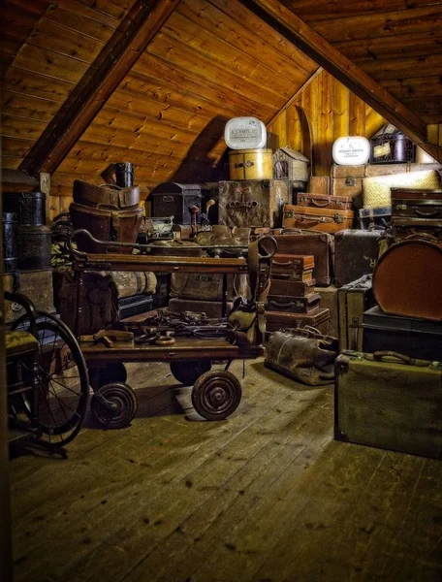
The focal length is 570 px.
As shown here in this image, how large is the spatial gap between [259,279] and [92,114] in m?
2.57

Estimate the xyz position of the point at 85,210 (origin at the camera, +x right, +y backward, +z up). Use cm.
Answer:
(-117, -496, 70)

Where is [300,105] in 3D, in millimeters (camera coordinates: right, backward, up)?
(1077, -7699, 2500)

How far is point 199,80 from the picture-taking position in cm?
614

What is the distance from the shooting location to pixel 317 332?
186 inches

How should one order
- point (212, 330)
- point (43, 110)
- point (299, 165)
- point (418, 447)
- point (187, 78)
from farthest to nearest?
point (299, 165), point (187, 78), point (43, 110), point (212, 330), point (418, 447)

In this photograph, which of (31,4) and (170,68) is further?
(170,68)

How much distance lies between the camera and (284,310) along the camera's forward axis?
5211mm

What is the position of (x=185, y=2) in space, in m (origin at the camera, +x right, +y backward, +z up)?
(-0.32, -5.17, 2.61)

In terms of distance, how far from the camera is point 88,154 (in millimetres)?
5859

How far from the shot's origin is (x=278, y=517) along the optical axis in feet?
7.99

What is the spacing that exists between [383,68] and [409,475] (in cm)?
304

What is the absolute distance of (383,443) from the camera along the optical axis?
3.08 metres

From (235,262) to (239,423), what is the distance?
996mm

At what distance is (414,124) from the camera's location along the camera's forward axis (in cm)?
468

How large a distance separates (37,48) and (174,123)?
2.19 meters

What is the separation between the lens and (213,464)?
9.66 ft

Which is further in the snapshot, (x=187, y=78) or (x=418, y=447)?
(x=187, y=78)

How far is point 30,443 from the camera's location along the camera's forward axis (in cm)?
318

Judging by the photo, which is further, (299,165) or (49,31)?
(299,165)

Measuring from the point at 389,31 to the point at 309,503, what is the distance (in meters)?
3.21

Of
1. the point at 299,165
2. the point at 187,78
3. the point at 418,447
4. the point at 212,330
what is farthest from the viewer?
the point at 299,165

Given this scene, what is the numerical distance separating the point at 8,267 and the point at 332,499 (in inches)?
111
